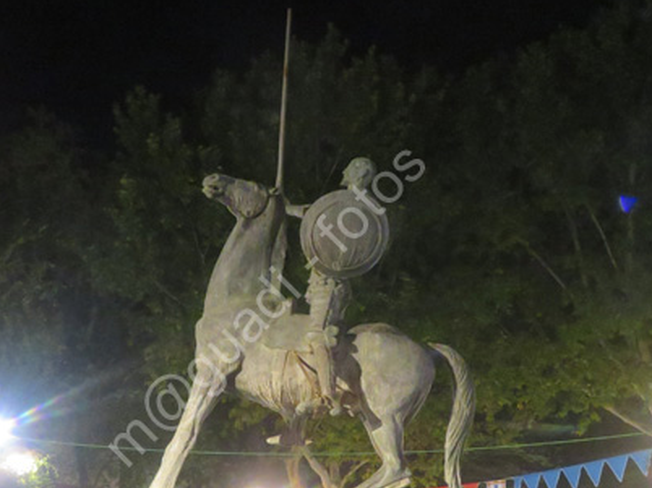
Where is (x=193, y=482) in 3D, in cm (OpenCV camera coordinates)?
(-352, 636, 2334)

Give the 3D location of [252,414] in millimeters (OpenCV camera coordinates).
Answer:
(-1705, 3934, 20420)

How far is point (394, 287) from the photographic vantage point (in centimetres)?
2031

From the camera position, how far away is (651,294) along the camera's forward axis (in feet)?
59.7

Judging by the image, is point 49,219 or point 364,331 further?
point 49,219

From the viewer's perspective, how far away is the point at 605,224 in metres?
19.8

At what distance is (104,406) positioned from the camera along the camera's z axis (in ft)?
77.6

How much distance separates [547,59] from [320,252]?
14.2 meters

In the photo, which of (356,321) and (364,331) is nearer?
(364,331)

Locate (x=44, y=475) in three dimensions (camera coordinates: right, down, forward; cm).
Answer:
(-729, 600, 2244)

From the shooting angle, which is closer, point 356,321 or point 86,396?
point 356,321

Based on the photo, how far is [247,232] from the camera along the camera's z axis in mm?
7994

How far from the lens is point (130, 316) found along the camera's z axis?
2272cm

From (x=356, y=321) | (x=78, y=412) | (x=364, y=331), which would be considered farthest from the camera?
(x=78, y=412)

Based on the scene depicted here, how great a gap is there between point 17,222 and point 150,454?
286 inches

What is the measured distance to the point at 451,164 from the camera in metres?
21.3

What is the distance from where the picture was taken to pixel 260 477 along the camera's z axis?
23884mm

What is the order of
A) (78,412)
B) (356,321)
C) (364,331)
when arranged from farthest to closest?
(78,412) → (356,321) → (364,331)

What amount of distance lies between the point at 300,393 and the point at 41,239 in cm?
1817

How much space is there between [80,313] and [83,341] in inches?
33.2

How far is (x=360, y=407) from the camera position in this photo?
7.69 metres

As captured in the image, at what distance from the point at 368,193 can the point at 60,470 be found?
1868cm

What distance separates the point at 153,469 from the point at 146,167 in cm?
793
